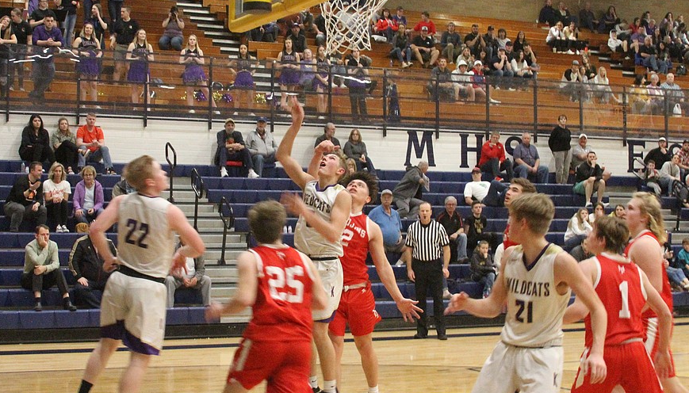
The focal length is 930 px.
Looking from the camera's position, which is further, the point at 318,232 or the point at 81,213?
the point at 81,213

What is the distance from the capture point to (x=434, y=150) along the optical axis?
726 inches

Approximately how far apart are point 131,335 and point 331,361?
1.41 metres

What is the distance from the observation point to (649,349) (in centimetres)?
590

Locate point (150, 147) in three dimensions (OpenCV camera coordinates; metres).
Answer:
(-3.37, -0.85, 16.15)

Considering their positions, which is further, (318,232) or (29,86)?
(29,86)

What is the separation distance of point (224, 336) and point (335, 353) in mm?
5854

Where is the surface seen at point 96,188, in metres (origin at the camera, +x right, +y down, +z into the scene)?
(-3.69, -0.12, 13.82)

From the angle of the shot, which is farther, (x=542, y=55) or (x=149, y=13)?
(x=542, y=55)

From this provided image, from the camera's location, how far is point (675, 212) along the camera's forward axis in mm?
18891

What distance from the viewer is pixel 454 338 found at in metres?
12.7

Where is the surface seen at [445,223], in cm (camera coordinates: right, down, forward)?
(162, 44, 1485)

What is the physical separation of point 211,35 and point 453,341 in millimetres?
12130

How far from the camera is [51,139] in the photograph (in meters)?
15.0

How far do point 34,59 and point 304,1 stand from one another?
24.1 ft

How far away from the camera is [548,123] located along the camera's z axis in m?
19.4

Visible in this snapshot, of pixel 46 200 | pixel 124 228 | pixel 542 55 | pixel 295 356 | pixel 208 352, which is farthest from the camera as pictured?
pixel 542 55

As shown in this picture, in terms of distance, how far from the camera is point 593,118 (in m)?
19.8

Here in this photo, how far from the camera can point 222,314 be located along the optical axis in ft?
16.1

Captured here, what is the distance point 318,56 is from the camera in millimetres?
18454

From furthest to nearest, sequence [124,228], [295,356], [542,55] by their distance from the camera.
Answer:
[542,55]
[124,228]
[295,356]

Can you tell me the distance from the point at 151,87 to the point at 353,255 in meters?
10.2

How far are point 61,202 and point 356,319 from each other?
7732mm
